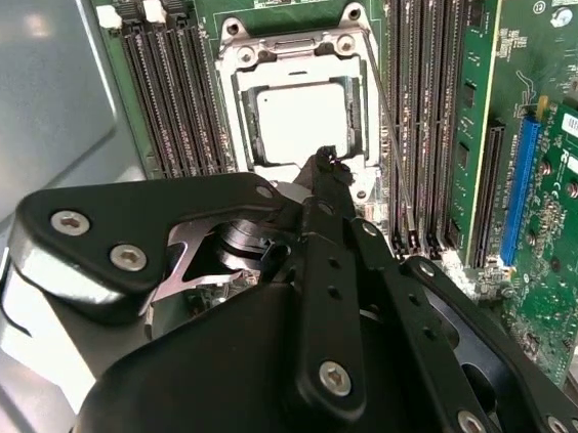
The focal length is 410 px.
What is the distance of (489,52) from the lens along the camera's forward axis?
0.156 metres

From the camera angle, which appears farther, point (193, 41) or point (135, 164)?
point (135, 164)

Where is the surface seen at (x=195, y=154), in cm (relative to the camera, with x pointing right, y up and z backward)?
(-5.0, 3.3, -21.5)

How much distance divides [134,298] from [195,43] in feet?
0.488

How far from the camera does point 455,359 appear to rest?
0.269 ft

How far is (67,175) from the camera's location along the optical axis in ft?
0.527

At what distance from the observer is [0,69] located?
13.0 cm

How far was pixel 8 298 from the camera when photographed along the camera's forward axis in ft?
0.253

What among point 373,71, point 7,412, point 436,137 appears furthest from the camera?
point 436,137

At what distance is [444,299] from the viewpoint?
10.8cm

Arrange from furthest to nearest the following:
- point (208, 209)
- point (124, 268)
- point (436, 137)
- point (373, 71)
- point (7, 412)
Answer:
point (436, 137), point (373, 71), point (7, 412), point (208, 209), point (124, 268)

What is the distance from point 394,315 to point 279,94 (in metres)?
0.132

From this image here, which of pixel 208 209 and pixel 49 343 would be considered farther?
pixel 208 209

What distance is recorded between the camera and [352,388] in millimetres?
65

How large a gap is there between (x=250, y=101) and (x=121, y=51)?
0.215 feet

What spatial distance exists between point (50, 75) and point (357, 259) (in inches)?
5.36

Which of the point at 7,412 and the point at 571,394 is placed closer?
the point at 7,412

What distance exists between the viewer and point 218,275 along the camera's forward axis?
11.9 cm

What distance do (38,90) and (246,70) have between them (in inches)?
3.43

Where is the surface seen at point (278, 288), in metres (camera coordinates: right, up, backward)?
(-0.002, -0.016, -0.089)

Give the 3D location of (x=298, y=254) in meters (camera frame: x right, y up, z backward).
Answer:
(0.002, -0.009, -0.102)

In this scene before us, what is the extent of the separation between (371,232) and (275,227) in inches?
1.22

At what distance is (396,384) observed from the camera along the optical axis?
0.259 ft
